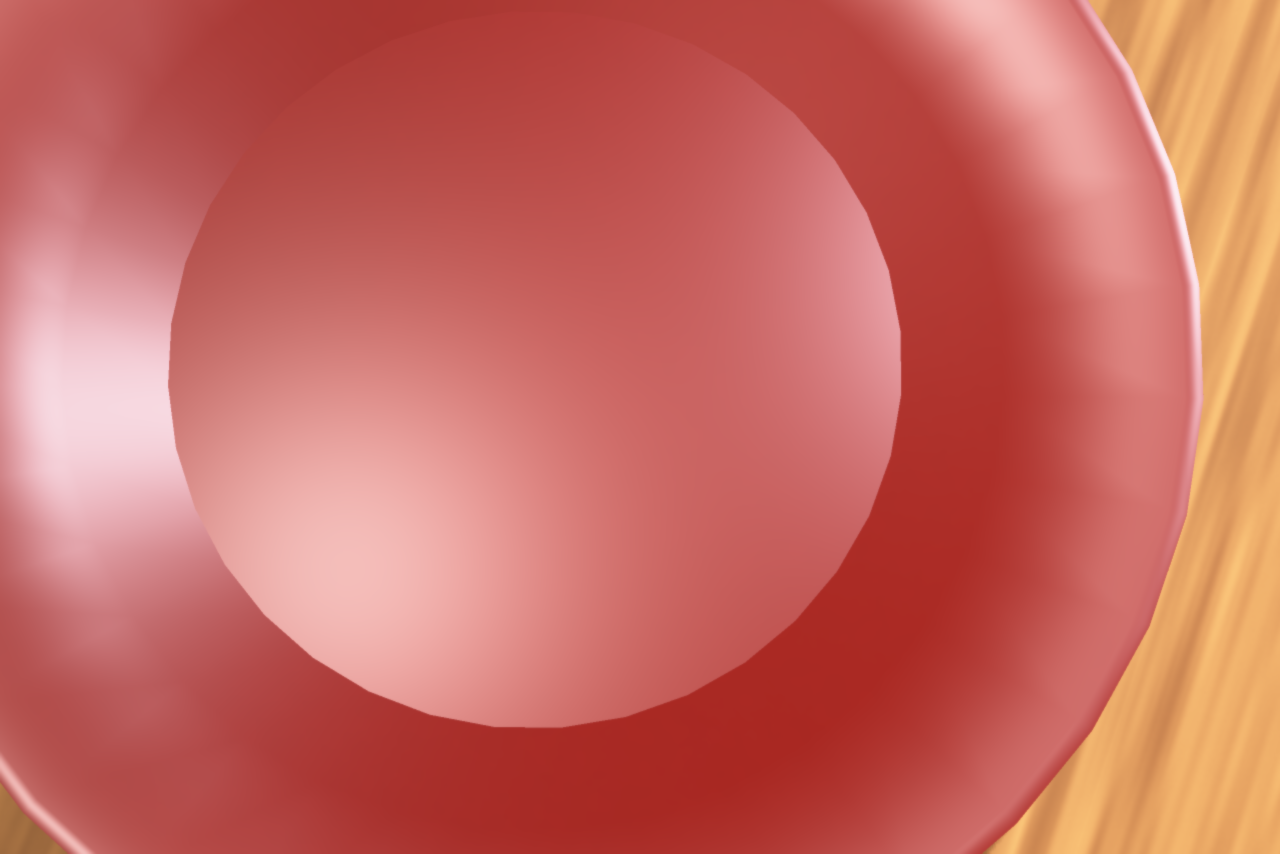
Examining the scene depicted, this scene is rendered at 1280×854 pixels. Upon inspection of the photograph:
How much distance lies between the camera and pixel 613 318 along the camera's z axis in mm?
373

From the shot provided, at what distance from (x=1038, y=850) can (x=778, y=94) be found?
0.137 meters

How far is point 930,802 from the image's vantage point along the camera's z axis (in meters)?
0.343

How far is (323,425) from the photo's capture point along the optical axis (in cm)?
36.9

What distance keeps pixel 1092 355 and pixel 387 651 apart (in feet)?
0.419

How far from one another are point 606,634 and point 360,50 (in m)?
0.112

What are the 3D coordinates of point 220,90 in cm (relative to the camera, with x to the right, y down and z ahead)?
(-7.3, -5.9, 37.6)

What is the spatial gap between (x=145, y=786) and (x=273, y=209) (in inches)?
3.99

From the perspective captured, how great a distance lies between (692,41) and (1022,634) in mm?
119

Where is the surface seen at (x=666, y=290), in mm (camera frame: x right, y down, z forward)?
(5, -24, 373)

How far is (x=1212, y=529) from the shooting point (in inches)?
14.57

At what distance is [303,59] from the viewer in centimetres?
37.9

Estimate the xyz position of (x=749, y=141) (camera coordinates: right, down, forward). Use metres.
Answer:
(0.019, -0.050, 0.378)

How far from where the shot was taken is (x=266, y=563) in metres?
0.365

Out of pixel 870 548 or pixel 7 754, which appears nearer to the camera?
pixel 7 754

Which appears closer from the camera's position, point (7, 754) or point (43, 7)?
point (7, 754)

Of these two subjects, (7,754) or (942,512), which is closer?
(7,754)

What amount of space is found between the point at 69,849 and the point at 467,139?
13.7 centimetres

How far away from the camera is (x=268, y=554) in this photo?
36.5 centimetres

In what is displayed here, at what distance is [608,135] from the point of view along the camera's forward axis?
37.9 centimetres

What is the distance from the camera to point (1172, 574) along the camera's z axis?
36.9 centimetres
